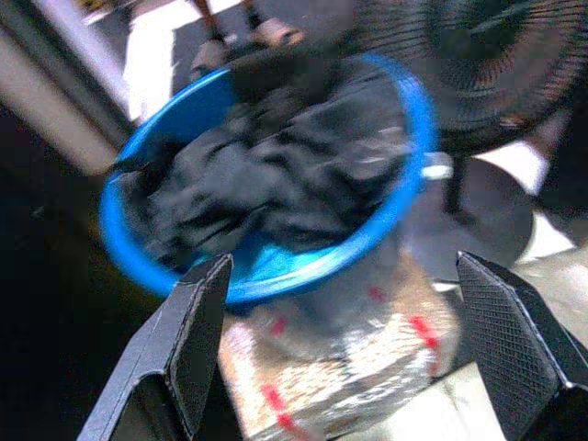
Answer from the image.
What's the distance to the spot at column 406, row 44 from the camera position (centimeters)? About 44 centimeters.
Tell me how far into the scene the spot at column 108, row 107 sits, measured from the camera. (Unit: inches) About 45 inches.
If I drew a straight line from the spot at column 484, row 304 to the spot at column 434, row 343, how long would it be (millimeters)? About 447 millimeters.
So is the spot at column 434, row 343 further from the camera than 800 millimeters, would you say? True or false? False.
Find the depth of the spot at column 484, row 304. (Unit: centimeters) About 10 centimeters.
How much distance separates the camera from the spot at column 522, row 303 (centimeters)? About 8 centimeters.
